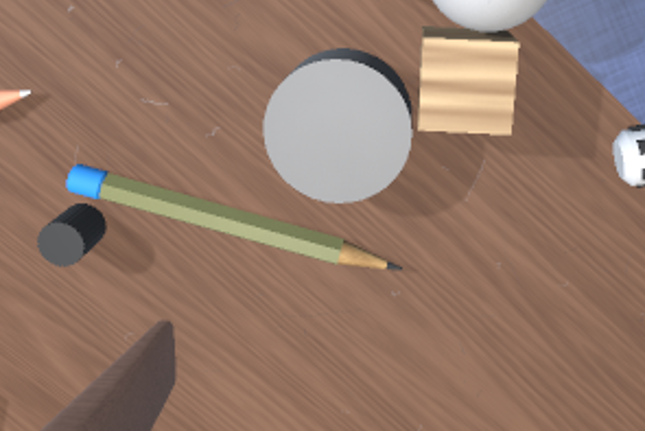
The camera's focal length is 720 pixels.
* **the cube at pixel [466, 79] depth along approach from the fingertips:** 101mm
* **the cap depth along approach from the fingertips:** 114mm
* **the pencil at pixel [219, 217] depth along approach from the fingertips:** 123mm
